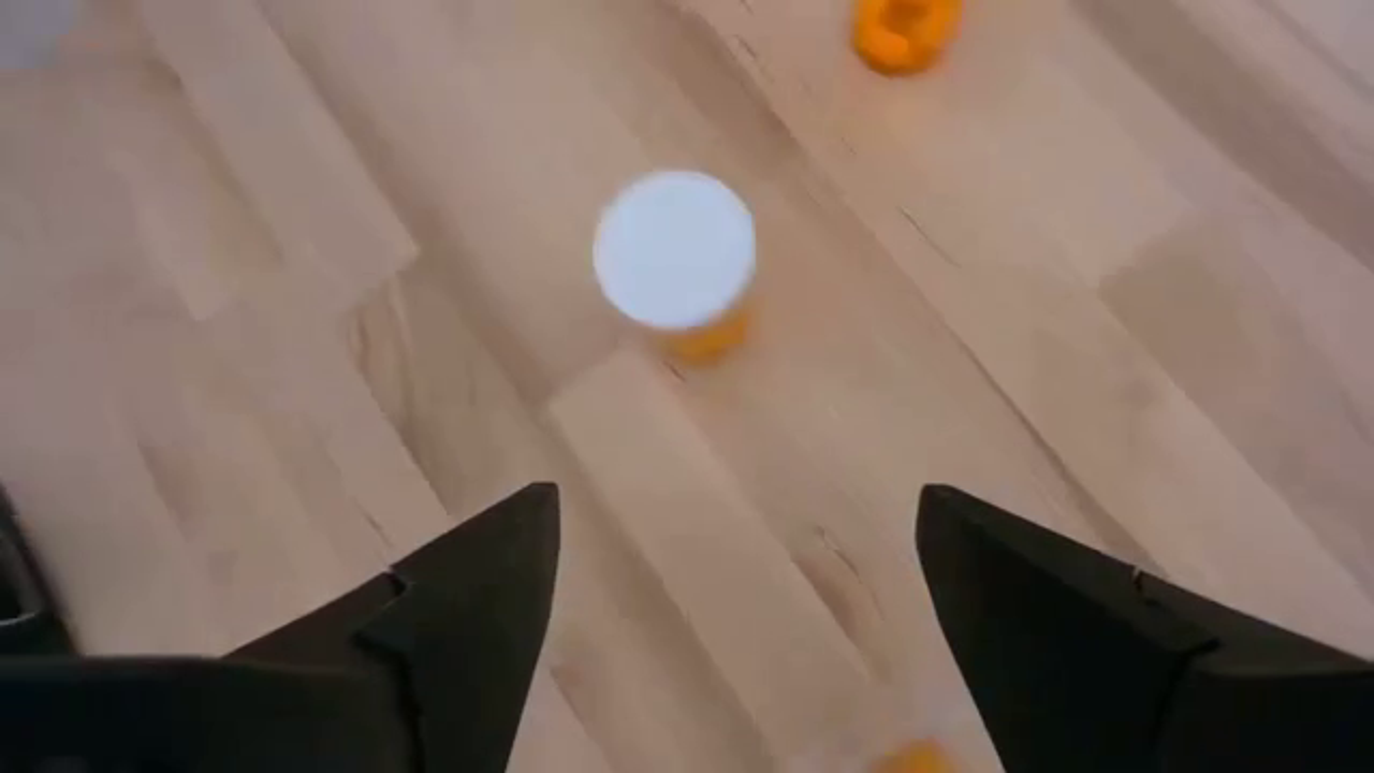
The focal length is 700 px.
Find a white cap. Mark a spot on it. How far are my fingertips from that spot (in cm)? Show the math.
Where the fingertips would meet: pixel (746, 509), depth: about 10.9 cm
White cap: pixel (675, 232), depth: about 18.6 cm
Forward = object depth - fingertip depth = 18.6 - 10.9 = 7.7 cm
Right of the fingertips: about -1.1 cm
Down from the fingertips: about -6.1 cm
Total distance = sqrt(forward^2 + right^2 + down^2) = sqrt(7.7^2 + (-1.1)^2 + (-6.1)^2) = 9.9 cm
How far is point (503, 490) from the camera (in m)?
0.25
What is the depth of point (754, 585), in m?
0.23
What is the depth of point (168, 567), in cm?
25.7
